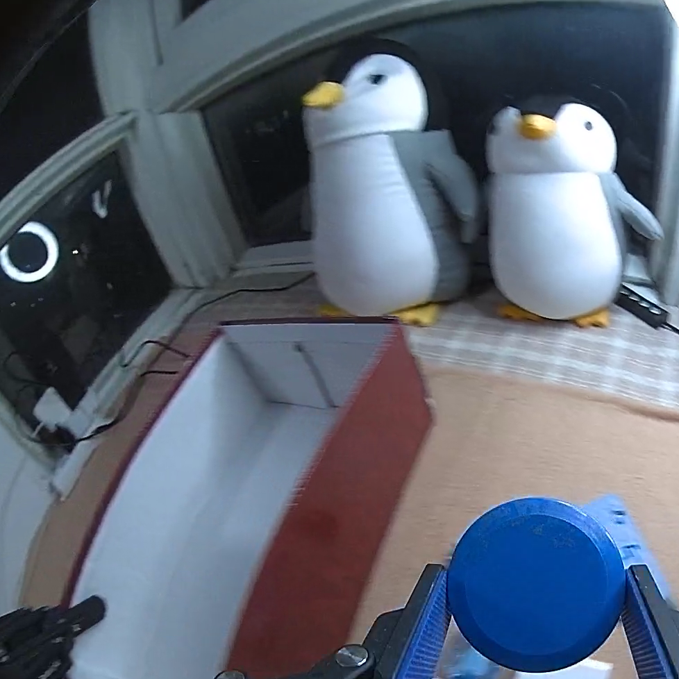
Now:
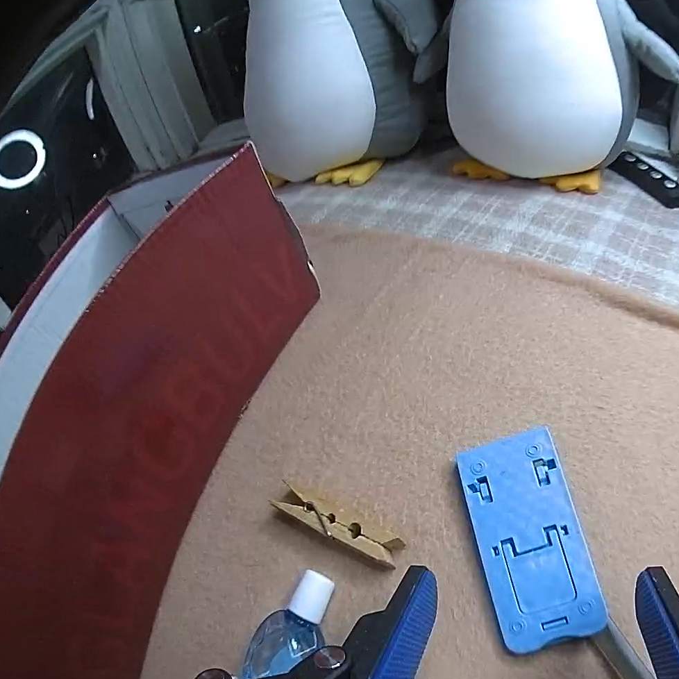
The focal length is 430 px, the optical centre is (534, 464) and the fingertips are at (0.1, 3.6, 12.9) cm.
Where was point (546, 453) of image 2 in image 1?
[618, 507]
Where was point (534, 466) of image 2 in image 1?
[613, 515]
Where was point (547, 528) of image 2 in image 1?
[628, 547]
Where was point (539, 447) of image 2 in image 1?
[613, 504]
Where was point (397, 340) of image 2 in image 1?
[502, 449]
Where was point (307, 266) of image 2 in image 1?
[428, 402]
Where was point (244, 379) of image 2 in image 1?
[399, 482]
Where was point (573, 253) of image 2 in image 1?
[601, 377]
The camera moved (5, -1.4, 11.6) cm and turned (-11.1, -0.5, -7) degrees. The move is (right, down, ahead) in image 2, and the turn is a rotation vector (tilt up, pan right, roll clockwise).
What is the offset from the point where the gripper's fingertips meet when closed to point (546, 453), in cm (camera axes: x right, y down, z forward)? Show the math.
In image 1: (618, 507)
Lens distortion: small
Corrected for the turn = (618, 507) rotated by (11.1, 0.5, 7) degrees = (621, 434)
Disparity in x = 621 - 546 = 75 px
Pixels from centre = 621 - 534 = 87 px
Depth = (focal length * move right - pixels from centre * move ahead) / disparity = (430 * 5 - 87 * 11.6) / 75 = (2150 - 1009.2) / 75 = 1140.8 / 75 = 15.2 cm
Right of the camera = (x - centre x) * depth / focal length = (546 - 534) * 15.2 / 430 = 0.4 cm
Down from the camera = (y - centre y) * depth / focal length = (453 - 464) * 15.2 / 430 = -0.4 cm
From the fingertips = (right, down, depth) - fingertips = (0.4, -0.4, 15.2) - (0.1, 3.6, 12.9) = (0.3, -4.0, 2.3) cm
Between the fingers? no
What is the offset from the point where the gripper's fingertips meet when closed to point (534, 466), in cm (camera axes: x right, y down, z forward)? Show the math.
In image 1: (613, 515)
Lens distortion: small
Corrected for the turn = (613, 515) rotated by (11.1, 0.5, 7) degrees = (615, 441)
Disparity in x = 615 - 534 = 81 px
Pixels from centre = 615 - 534 = 81 px
Depth = (focal length * move right - pixels from centre * move ahead) / disparity = (430 * 5 - 81 * 11.6) / 81 = (2150 - 939.6) / 81 = 1210.4 / 81 = 14.9 cm
Right of the camera = (x - centre x) * depth / focal length = (534 - 534) * 14.9 / 430 = 0.0 cm
Down from the camera = (y - centre y) * depth / focal length = (466 - 464) * 14.9 / 430 = 0.1 cm
From the fingertips = (right, down, depth) - fingertips = (0.0, 0.1, 14.9) - (0.1, 3.6, 12.9) = (-0.1, -3.5, 2.0) cm
Between the fingers? no
